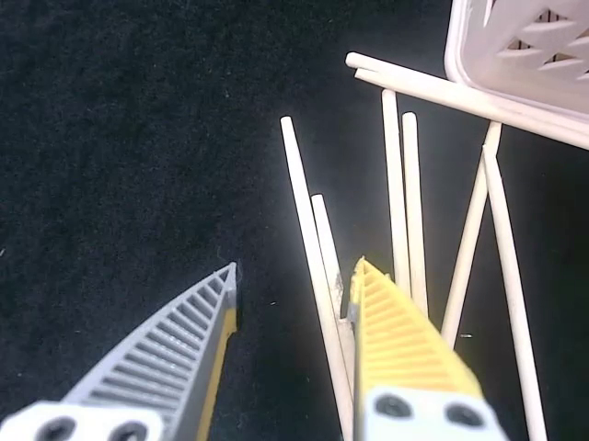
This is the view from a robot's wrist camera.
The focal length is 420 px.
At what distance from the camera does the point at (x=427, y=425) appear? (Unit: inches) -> 2.8 inches
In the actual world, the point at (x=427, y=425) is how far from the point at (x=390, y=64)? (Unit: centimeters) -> 15.8 centimeters
